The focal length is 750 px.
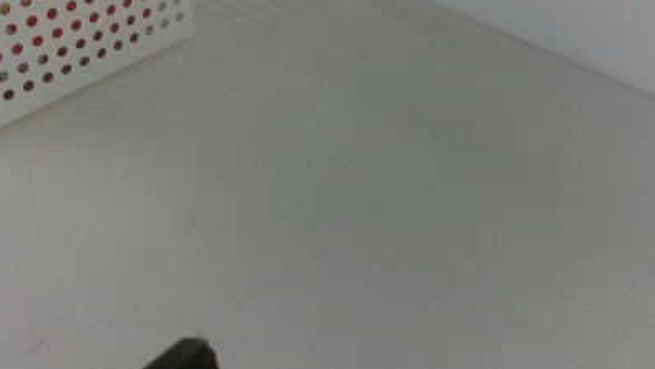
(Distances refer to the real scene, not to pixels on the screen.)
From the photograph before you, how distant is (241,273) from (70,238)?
0.387 feet

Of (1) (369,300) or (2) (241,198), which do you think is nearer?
(1) (369,300)

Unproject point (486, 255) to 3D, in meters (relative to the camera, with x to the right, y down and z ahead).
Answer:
(0.104, 0.047, 0.487)

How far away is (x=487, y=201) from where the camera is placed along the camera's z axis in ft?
1.718

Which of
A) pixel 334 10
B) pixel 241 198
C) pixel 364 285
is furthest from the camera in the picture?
pixel 334 10

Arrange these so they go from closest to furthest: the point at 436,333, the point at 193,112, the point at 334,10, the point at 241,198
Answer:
the point at 436,333 < the point at 241,198 < the point at 193,112 < the point at 334,10

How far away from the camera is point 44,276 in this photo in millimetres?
490

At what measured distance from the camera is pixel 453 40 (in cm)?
68.4

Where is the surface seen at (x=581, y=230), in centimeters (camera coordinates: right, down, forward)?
(17.3, 3.1, 50.1)

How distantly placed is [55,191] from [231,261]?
0.146m

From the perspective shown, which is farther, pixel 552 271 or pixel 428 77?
pixel 428 77

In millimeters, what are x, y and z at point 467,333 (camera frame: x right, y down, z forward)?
(83, 89, 442)

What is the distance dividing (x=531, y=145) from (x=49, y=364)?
0.360 m

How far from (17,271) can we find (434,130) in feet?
1.003

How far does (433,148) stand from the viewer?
0.570 m

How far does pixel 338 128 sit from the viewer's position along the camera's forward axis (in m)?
0.591

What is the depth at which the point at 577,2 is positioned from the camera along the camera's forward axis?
62.8cm

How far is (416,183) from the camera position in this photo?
0.541 metres

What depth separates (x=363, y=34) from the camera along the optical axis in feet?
2.280

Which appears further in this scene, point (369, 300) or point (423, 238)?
point (423, 238)

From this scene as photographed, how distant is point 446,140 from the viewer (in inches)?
22.69

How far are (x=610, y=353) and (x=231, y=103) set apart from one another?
350mm

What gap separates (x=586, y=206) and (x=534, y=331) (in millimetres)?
121
